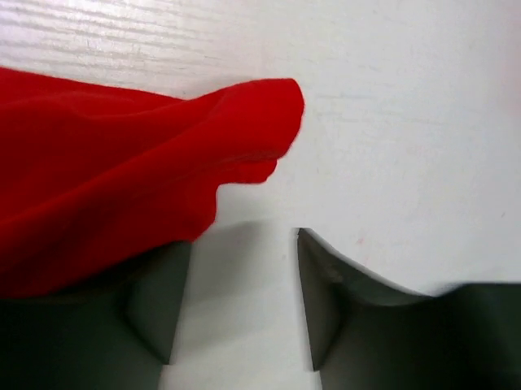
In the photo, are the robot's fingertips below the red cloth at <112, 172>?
Yes.

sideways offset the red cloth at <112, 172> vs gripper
About 4.1 cm left, I think.

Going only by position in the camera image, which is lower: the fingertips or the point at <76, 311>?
The point at <76, 311> is lower in the camera image.

